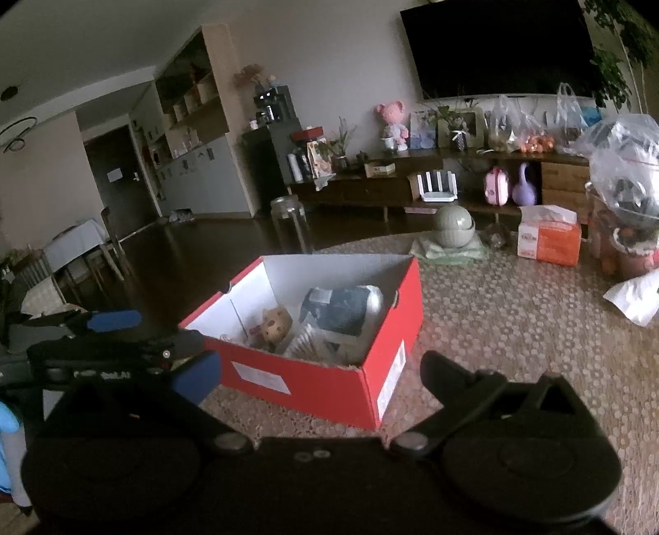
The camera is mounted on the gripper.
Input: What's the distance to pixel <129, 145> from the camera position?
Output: 414 cm
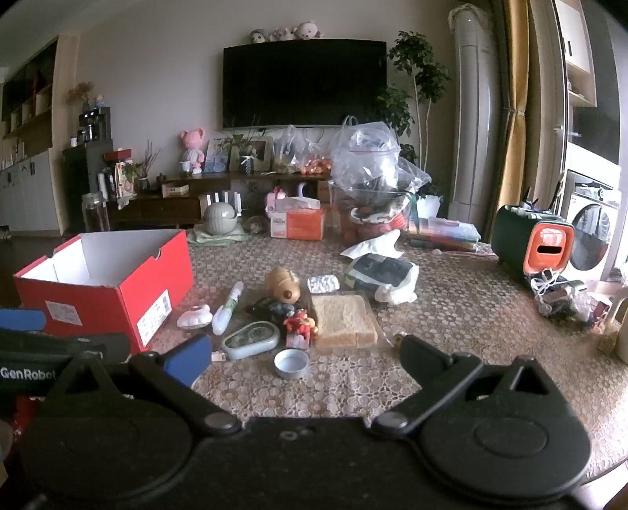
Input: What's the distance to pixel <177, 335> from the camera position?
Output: 38 cm
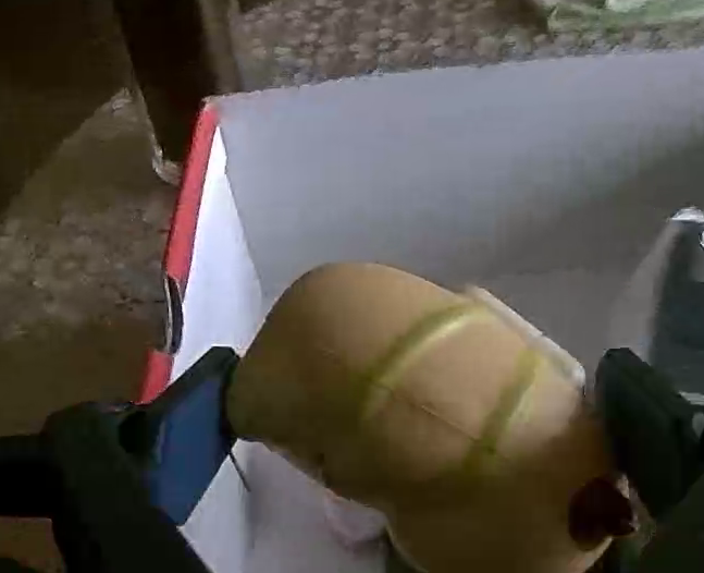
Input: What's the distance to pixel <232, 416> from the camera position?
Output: 14 cm
